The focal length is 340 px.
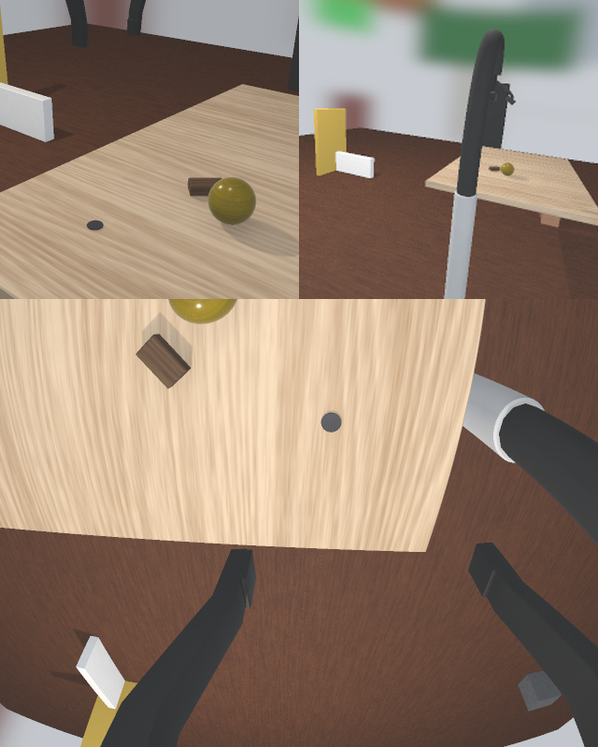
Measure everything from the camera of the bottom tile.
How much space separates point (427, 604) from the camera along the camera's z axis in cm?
160.7

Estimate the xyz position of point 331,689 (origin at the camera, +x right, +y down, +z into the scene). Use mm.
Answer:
(219, 1134, 2090)

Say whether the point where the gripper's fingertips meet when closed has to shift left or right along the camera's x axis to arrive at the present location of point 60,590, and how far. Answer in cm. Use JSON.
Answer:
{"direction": "left", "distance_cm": 141.9}

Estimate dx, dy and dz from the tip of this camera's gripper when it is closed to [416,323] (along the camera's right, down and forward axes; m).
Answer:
(0.098, -0.233, 0.166)

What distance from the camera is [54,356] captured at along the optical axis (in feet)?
1.015

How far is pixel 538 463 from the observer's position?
278mm

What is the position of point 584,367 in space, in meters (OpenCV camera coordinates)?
(1.145, -0.624, 0.901)

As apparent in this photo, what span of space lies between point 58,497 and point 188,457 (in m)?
0.238

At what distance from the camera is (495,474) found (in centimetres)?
119.1

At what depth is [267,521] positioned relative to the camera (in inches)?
17.74

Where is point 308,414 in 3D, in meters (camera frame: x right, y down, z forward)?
(0.010, -0.124, 0.368)

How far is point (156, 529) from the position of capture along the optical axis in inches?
18.07

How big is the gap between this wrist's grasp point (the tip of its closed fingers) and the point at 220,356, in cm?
29.7

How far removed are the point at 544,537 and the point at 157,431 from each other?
172.7 cm

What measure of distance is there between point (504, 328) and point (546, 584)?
1.439 m

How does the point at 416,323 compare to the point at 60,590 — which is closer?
the point at 416,323

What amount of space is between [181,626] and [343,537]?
1.536 metres

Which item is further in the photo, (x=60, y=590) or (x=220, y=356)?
(x=60, y=590)

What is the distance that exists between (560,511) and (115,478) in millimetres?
1753

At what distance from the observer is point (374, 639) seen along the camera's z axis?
1.759m

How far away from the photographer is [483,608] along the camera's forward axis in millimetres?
1646

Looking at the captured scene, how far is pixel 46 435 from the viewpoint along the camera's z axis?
369mm

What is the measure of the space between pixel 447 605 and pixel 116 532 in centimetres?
162.1
